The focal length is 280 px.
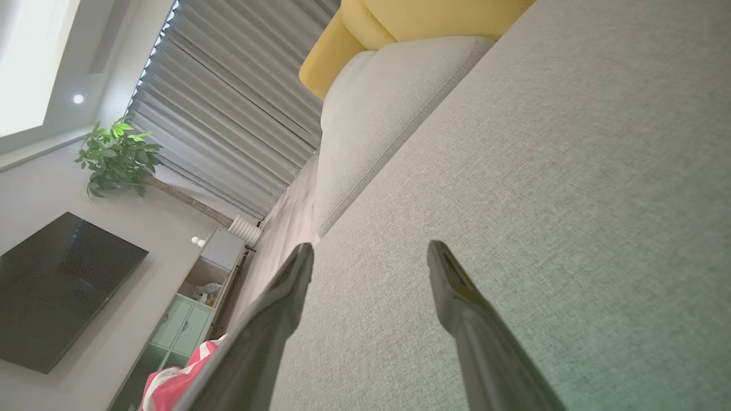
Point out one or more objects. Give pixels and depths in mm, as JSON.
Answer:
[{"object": "TV", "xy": [57, 291], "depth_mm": 1877}, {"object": "garment", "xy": [171, 382], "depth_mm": 404}]

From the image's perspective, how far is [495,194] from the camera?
0.646ft

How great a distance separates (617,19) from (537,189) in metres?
0.15

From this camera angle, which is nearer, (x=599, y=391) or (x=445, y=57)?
(x=599, y=391)

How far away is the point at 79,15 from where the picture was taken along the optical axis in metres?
2.28

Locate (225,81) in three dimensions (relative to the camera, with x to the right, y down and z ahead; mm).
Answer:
(-1636, -1717, 3235)

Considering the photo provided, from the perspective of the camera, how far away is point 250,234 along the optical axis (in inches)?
134.16

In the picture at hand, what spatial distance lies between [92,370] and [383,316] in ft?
8.49

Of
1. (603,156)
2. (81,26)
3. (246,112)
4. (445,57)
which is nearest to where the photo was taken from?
(603,156)

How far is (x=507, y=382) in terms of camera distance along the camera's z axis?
0.06 metres

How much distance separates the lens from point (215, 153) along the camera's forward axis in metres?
3.64

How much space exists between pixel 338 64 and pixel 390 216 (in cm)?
265.6

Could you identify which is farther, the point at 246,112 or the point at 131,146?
the point at 246,112

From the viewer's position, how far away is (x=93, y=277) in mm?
2099

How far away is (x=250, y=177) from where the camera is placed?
12.548 ft

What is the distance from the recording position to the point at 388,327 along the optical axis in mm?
211

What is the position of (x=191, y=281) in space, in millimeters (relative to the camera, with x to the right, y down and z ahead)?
(-1710, 516, 2740)

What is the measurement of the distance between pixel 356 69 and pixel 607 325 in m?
1.89
